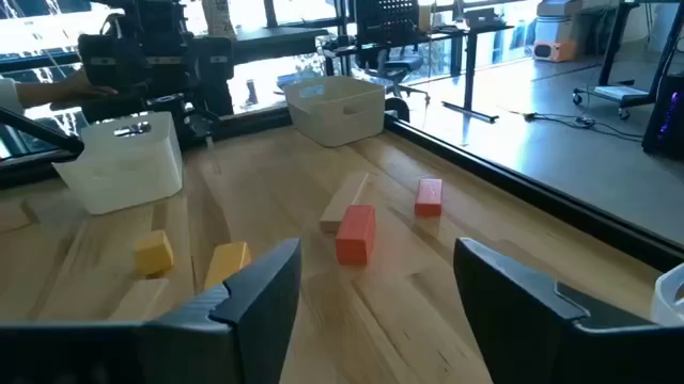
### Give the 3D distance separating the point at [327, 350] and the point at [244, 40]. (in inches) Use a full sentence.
distance from the point at [327, 350] to the point at [244, 40] is roughly 39.3 in

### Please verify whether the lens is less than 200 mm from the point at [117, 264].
No.

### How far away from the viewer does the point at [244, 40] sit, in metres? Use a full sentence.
The point at [244, 40] sits 1.020 m from the camera.

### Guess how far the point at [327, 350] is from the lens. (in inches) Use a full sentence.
The point at [327, 350] has a depth from the camera of 10.1 in.

